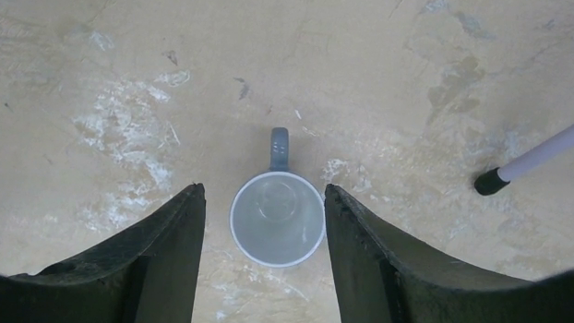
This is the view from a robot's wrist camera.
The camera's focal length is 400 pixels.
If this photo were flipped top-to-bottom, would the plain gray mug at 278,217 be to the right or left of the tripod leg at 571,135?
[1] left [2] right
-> 1
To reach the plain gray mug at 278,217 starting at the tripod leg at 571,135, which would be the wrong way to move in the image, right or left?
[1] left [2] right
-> 2
